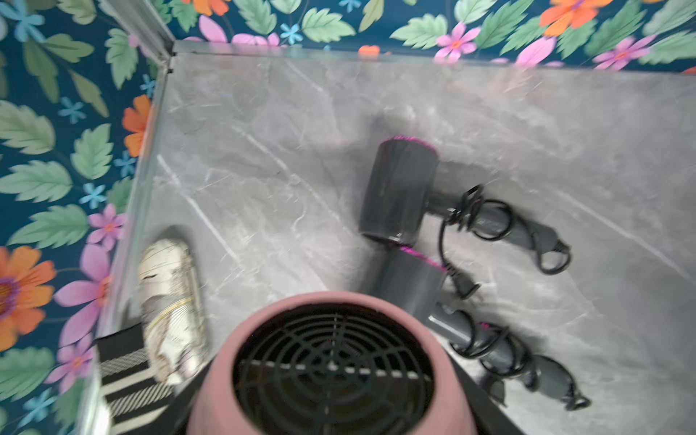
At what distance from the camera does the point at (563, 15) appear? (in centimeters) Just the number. 31.9
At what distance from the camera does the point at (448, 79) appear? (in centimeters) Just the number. 37.5
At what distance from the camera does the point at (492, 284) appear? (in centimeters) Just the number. 31.7
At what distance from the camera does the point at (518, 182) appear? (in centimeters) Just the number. 34.3
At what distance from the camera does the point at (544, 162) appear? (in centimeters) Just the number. 34.7
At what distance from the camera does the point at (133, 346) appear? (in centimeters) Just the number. 29.0
